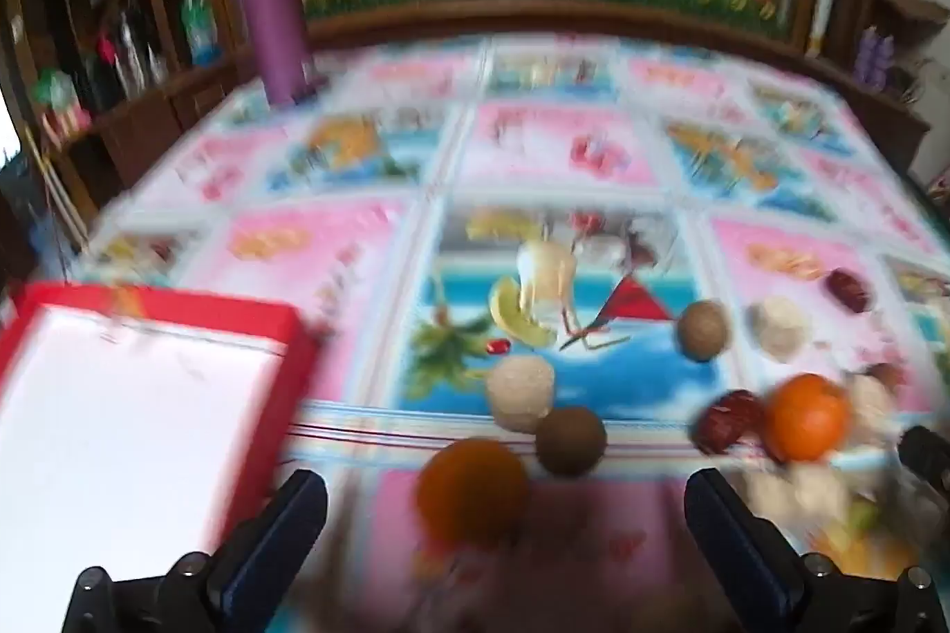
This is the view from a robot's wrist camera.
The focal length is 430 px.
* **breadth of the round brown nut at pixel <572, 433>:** 0.020 metres
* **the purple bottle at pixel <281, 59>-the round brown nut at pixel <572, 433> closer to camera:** the round brown nut
